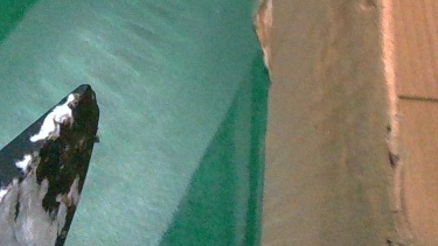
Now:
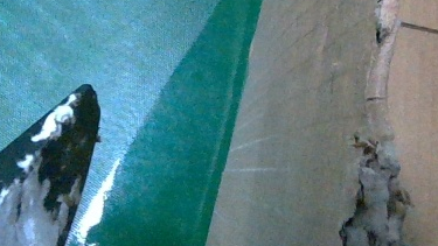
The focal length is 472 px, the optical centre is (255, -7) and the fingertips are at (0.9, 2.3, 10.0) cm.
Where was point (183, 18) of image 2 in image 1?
[207, 105]
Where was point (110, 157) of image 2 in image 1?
out of view
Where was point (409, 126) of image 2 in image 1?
[418, 192]
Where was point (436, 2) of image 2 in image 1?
[423, 72]
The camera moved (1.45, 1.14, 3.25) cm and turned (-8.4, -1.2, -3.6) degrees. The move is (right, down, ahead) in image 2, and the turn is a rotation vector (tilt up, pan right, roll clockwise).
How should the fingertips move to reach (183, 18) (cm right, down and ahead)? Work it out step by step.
In image 1: (207, 105)
Lens distortion: small
Without the rotation = (207, 105) rotated by (8.4, 1.2, 3.6) degrees = (213, 31)
Shift in x = 213 - 183 = 30 px
Pixels from centre = 213 - 255 = -42 px
Depth = (focal length * move right - pixels from centre * move ahead) / shift = (472 * 1.45 - (-42) * 3.25) / 30 = (684.4 - (-136.5)) / 30 = 820.9 / 30 = 27.4 cm
Right of the camera = (x - centre x) * depth / focal length = (183 - 255) * 27.4 / 472 = -4.2 cm
Down from the camera = (y - centre y) * depth / focal length = (18 - (-7)) * 27.4 / 472 = 1.5 cm
Offset = (right, down, depth) - fingertips = (-4.2, 1.5, 27.4) - (0.9, 2.3, 10.0) = (-5.1, -0.8, 17.4) cm
Between the fingers? no
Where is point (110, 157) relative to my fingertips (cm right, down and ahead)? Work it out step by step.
In image 1: out of view, so can't triangulate
Estimated depth ≈ 24.2 cm
Right of the camera = (x - centre x) * depth / focal length = (110 - 255) * 24.2 / 472 = -7.4 cm
Down from the camera = (y - centre y) * depth / focal length = (157 - (-7)) * 24.2 / 472 = 8.4 cm
Offset = (right, down, depth) - fingertips = (-7.4, 8.4, 24.2) - (0.9, 2.3, 10.0) = (-8.3, 6.1, 14.2) cm
Between the fingers? no
